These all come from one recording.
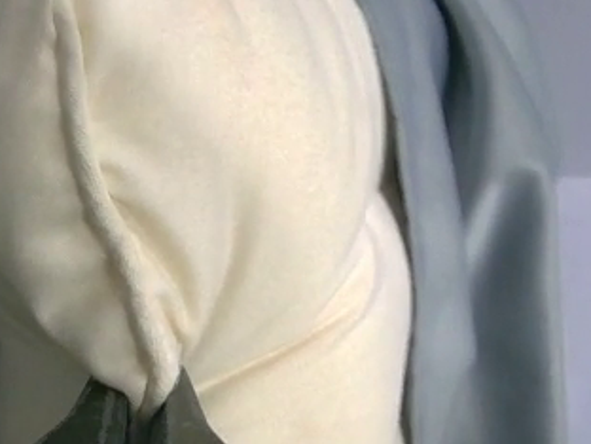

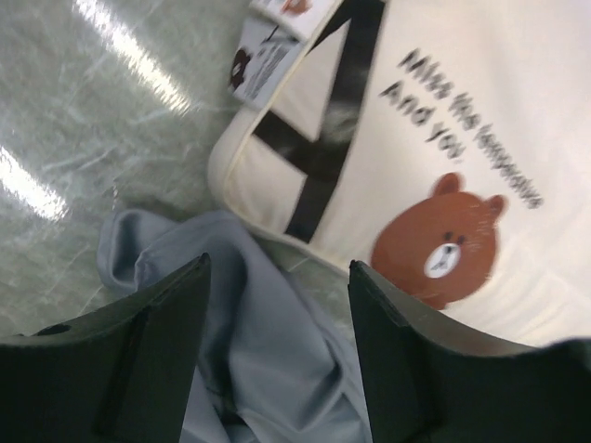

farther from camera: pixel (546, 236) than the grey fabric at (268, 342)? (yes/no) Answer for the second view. Yes.
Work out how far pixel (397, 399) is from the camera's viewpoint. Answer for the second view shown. About 8.0 centimetres.
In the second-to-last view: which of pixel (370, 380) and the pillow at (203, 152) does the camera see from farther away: Pixel (370, 380).
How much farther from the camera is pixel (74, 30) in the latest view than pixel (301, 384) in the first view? 3.7 centimetres.
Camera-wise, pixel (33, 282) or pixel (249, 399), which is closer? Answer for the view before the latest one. Pixel (33, 282).
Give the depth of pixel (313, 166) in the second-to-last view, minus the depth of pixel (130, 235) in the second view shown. -6.8 centimetres.
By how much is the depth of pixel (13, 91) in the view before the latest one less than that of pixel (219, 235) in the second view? 8.5 centimetres.
